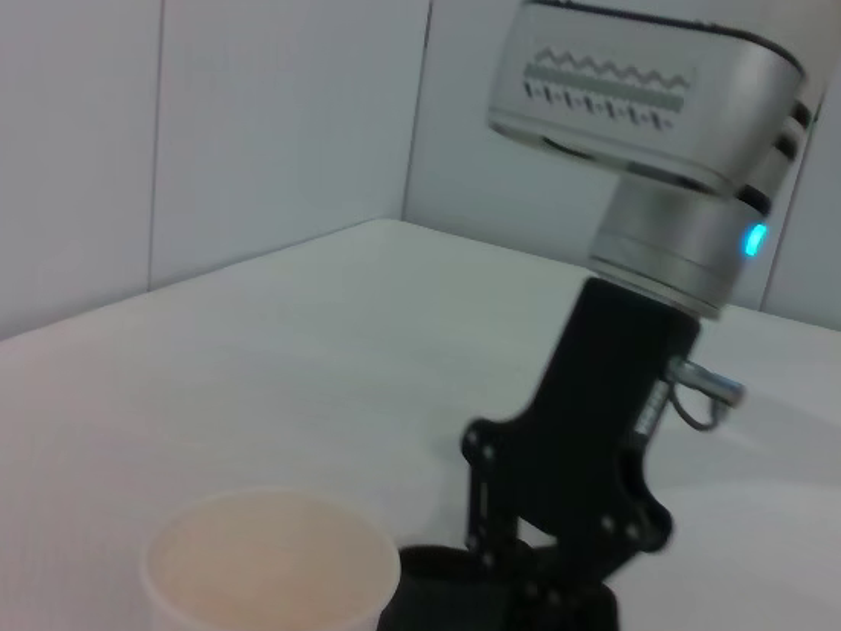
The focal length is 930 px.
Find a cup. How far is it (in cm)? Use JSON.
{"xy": [267, 587], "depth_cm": 29.3}
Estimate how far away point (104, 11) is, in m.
0.57
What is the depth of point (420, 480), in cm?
48.2
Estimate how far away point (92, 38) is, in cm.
56.9
